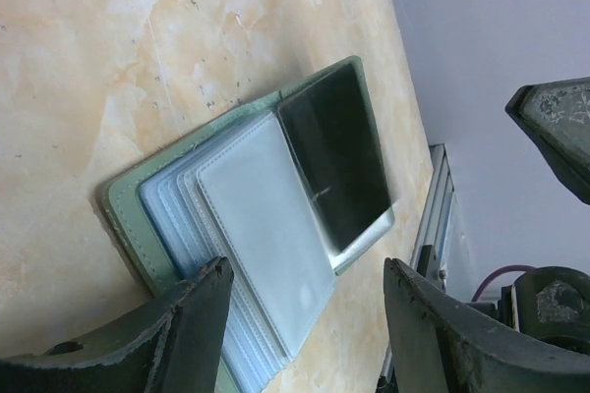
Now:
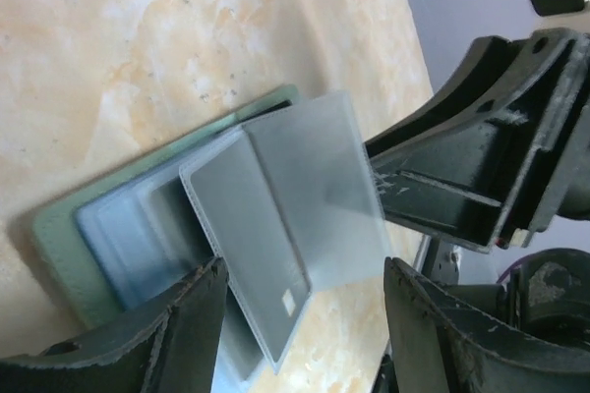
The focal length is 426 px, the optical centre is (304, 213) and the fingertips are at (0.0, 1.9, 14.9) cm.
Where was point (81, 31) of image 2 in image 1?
[85, 26]
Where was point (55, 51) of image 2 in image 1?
[57, 46]
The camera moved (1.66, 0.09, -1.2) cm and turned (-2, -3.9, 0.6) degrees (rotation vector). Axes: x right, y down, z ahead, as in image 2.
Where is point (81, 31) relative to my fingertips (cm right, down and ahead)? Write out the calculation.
Match in image 1: (85, 26)
Lens distortion: small
Corrected for the turn = (85, 26) rotated by (2, 3.9, -0.6) degrees = (115, 16)
Disparity in x = 115 - 81 = 34 px
Pixels from centre = 115 - 304 = -189 px
Depth = (focal length * move right - pixels from centre * move ahead) / disparity = (426 * 1.66 - (-189) * (-1.2)) / 34 = (707.16 - 226.8) / 34 = 480.36 / 34 = 14.1 cm
Right of the camera = (x - centre x) * depth / focal length = (81 - 304) * 14.1 / 426 = -7.4 cm
Down from the camera = (y - centre y) * depth / focal length = (31 - 213) * 14.1 / 426 = -6.0 cm
From the fingertips = (right, down, depth) - fingertips = (-7.4, -6.0, 14.1) - (0.0, 1.9, 14.9) = (-7.4, -7.9, -0.8) cm
Between the fingers? no
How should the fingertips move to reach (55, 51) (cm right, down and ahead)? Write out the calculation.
Match in image 1: (57, 46)
Lens distortion: small
Corrected for the turn = (57, 46) rotated by (2, 3.9, -0.6) degrees = (89, 37)
Disparity in x = 89 - 55 = 34 px
Pixels from centre = 89 - 304 = -215 px
Depth = (focal length * move right - pixels from centre * move ahead) / disparity = (426 * 1.66 - (-215) * (-1.2)) / 34 = (707.16 - 258) / 34 = 449.16 / 34 = 13.2 cm
Right of the camera = (x - centre x) * depth / focal length = (55 - 304) * 13.2 / 426 = -7.7 cm
Down from the camera = (y - centre y) * depth / focal length = (51 - 213) * 13.2 / 426 = -5.0 cm
From the fingertips = (right, down, depth) - fingertips = (-7.7, -5.0, 13.2) - (0.0, 1.9, 14.9) = (-7.7, -6.9, -1.7) cm
Between the fingers? no
